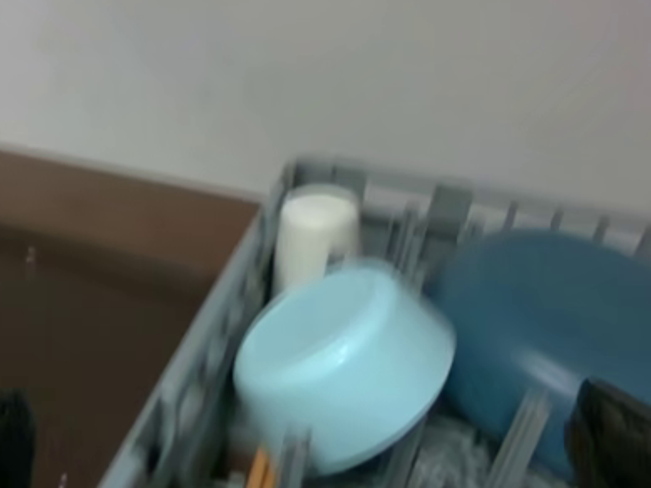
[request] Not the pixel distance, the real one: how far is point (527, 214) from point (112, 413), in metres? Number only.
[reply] 0.375
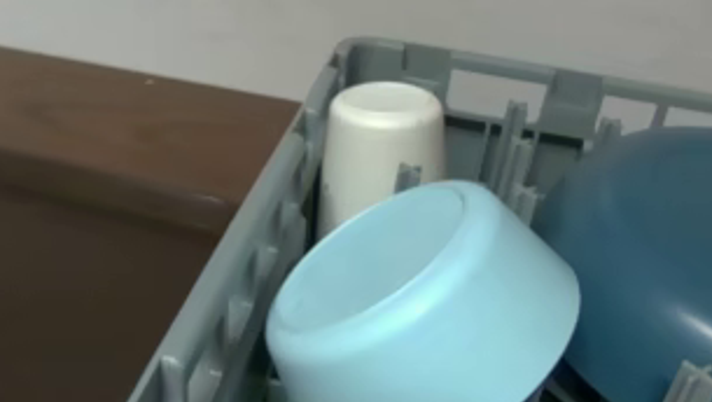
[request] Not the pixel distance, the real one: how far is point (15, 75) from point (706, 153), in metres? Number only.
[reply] 0.516
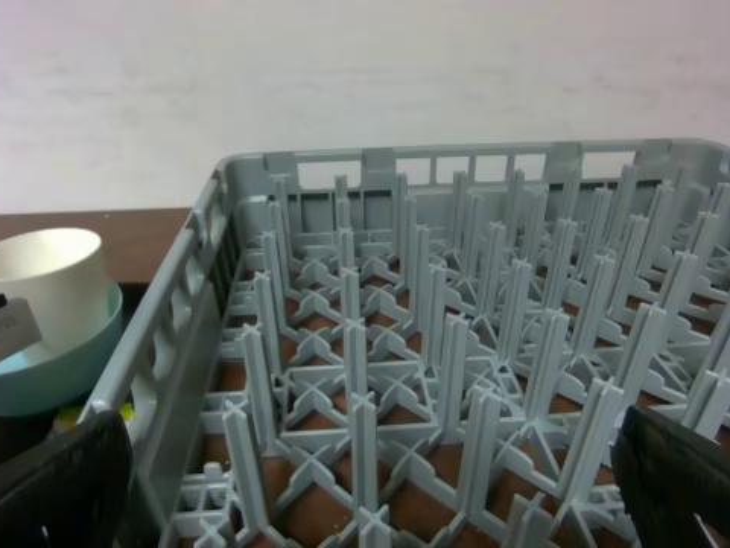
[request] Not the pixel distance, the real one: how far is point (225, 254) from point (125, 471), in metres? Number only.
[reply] 0.334
